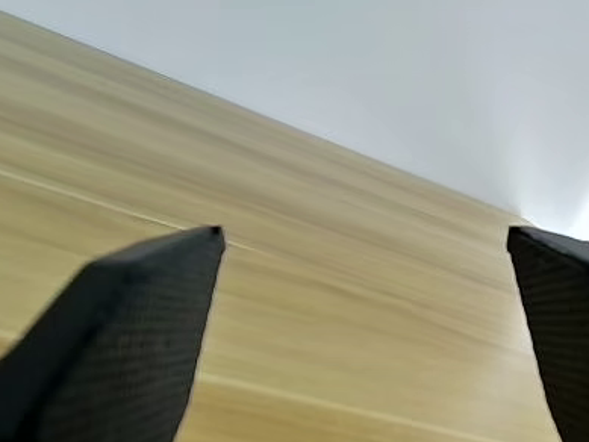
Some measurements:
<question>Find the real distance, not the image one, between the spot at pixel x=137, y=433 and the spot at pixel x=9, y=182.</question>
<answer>approx. 24.5 cm</answer>
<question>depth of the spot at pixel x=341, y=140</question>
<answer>approx. 61.5 cm</answer>
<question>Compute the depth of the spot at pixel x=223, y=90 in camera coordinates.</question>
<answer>approx. 57.1 cm</answer>
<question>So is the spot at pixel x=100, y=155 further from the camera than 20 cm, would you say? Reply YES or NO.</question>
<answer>YES</answer>
